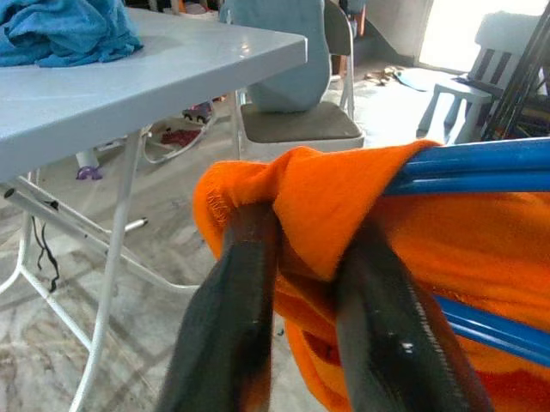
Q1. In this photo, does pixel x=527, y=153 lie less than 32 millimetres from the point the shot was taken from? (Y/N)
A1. N

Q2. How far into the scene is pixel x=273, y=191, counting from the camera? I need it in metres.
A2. 0.086 metres

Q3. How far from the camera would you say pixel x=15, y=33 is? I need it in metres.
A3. 0.457 metres

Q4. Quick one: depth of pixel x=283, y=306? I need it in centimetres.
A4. 9.3 centimetres

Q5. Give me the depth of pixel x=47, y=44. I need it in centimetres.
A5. 49.1 centimetres

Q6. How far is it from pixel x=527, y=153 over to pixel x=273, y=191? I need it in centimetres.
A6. 5.4 centimetres

